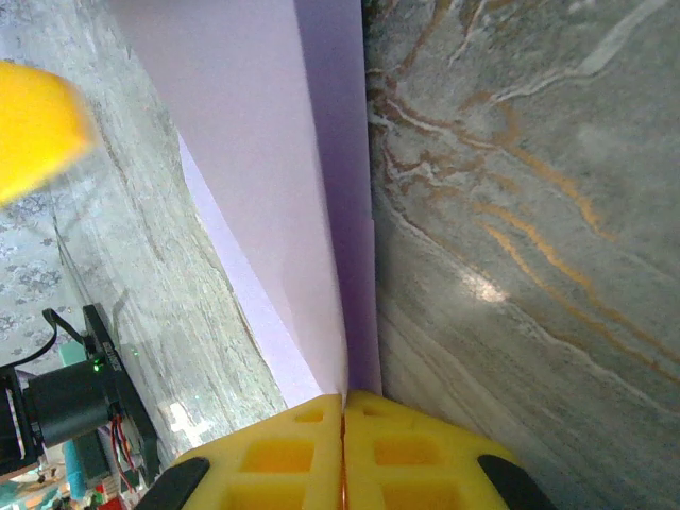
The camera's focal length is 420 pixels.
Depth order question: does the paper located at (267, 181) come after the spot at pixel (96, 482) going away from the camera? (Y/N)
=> N.
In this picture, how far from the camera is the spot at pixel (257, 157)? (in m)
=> 0.103
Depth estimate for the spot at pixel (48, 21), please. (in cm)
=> 29.7
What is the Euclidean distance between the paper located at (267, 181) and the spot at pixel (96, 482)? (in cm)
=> 77.9
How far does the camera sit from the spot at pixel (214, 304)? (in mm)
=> 156
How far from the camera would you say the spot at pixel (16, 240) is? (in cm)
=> 55.6
